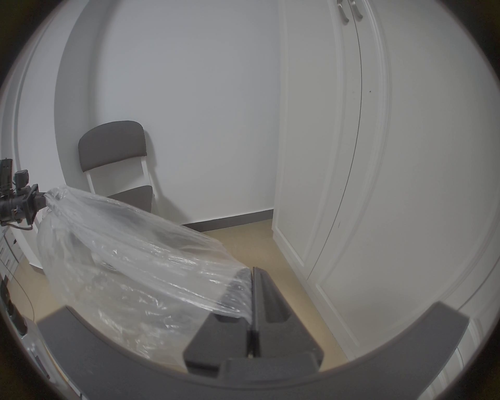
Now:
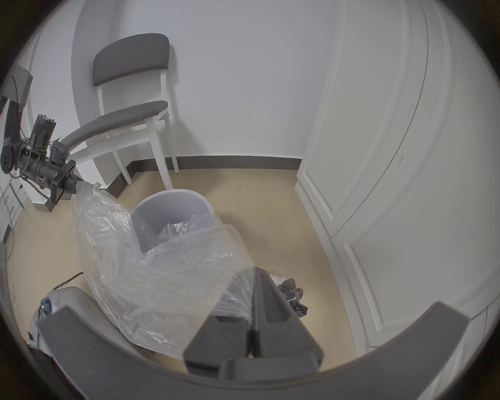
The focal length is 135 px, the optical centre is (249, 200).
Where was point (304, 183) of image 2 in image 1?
[278, 236]
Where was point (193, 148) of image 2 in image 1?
[180, 219]
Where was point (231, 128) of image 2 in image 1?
[209, 198]
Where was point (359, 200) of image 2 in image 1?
[317, 252]
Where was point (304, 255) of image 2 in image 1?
[288, 297]
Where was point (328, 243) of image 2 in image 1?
[306, 284]
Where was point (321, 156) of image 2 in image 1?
[286, 215]
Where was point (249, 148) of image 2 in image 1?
[227, 210]
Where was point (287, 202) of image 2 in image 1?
[268, 253]
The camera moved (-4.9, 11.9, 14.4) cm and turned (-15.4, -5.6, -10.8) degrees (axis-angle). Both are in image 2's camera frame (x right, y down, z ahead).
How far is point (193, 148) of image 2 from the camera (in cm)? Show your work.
In image 1: (180, 219)
Lens distortion: too large to triangulate
Depth by eye ~ 75.0 cm
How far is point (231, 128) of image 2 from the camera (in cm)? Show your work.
In image 1: (209, 198)
Lens distortion: too large to triangulate
Depth by eye ~ 69.8 cm
